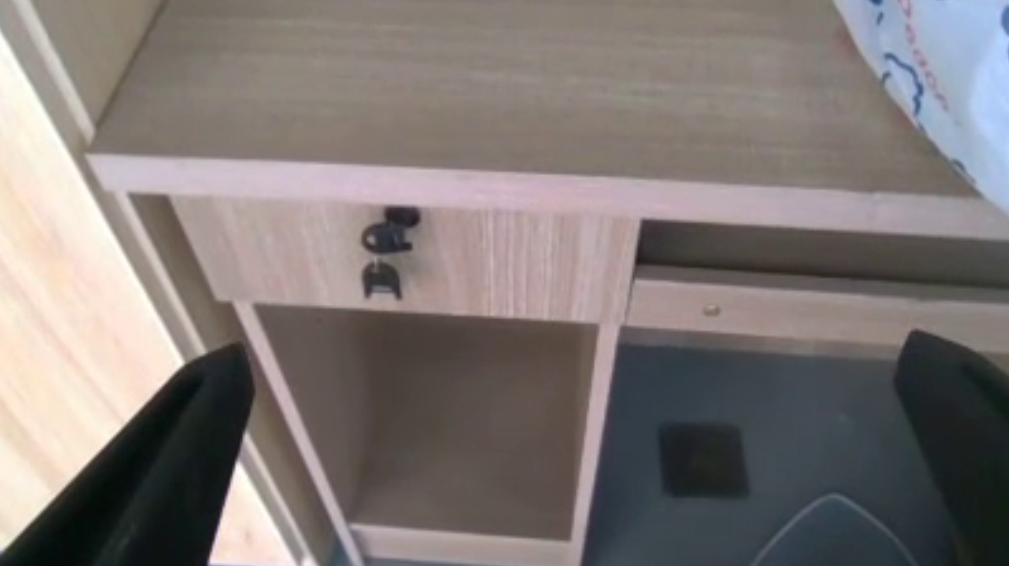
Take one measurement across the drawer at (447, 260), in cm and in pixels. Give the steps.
Physical size ≈ 29.4 cm
Edge pixels: (195, 247), (630, 271)
Size in the image = √((630 - 195)² + (271 - 247)²) = 436 px
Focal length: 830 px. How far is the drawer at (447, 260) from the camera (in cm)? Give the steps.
Depth = focal length × physical size / size in the image = 830 × 29.4 / 436 = 56.0 cm
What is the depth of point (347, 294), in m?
0.589
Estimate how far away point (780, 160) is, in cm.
47.5
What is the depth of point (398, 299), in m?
0.589
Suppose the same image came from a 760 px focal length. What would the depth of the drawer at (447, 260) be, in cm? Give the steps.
Depth = focal length × physical size / size in the image = 760 × 29.4 / 436 = 51.2 cm
